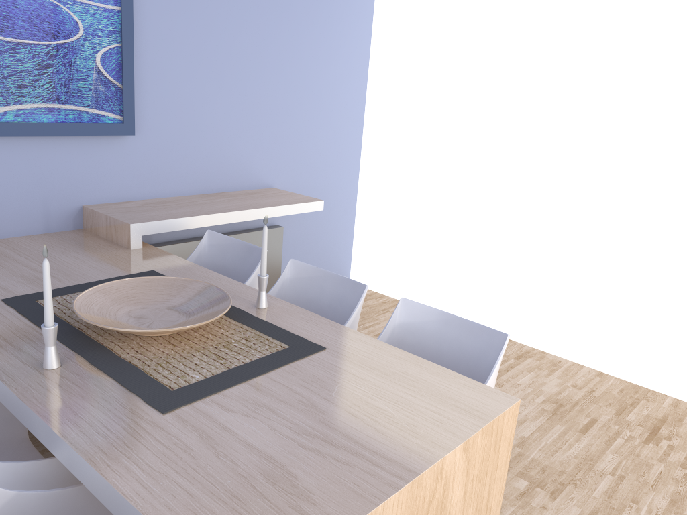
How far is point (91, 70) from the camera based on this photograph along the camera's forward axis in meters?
2.81

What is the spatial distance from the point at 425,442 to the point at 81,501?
81cm

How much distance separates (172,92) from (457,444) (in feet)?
8.35

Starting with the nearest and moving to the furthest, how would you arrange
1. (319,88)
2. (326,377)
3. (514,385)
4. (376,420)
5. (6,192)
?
(376,420) → (326,377) → (6,192) → (514,385) → (319,88)

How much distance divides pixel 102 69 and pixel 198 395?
197 cm

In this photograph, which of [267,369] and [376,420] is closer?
[376,420]

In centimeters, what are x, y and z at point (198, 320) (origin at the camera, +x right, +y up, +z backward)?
(-47, -20, -192)

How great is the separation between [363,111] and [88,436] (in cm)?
352

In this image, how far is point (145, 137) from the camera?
3174 mm

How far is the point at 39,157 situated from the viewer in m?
2.79

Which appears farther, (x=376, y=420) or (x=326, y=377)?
(x=326, y=377)

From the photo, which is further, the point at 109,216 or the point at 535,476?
the point at 109,216

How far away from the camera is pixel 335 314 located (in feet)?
8.10

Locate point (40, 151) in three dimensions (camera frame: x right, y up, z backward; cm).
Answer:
(-142, 50, -279)

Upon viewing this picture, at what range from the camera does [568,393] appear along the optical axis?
3.29 meters

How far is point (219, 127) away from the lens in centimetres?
351

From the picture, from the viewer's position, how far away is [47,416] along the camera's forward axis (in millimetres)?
1403

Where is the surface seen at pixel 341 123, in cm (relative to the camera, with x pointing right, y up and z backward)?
(-1, 97, -431)

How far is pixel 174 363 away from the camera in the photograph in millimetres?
1709

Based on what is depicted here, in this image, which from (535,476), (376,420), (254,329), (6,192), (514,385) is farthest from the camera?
(514,385)

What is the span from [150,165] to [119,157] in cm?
19

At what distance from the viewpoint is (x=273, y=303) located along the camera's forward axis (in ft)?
7.36

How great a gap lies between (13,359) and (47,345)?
14 cm
